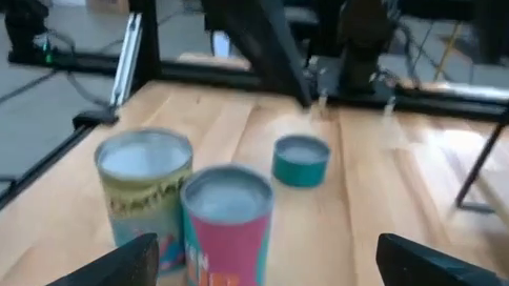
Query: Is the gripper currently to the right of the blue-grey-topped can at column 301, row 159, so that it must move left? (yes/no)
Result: No.
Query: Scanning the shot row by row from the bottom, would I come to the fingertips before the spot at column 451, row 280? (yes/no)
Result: No.
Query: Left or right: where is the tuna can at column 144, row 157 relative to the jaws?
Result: Left, I think.
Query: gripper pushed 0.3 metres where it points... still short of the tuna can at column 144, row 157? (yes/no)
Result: No.
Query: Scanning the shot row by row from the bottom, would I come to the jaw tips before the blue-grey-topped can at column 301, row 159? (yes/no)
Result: Yes.
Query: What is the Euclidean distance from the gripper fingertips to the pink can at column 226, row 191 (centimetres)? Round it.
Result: Close to 13 centimetres.
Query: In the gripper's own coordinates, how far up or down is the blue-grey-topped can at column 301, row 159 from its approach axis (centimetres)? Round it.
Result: Move the gripper 5 centimetres down.
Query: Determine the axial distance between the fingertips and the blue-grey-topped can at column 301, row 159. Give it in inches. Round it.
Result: 11 inches.
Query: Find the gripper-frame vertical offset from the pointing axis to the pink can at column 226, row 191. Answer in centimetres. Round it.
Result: You'd move 3 centimetres down.
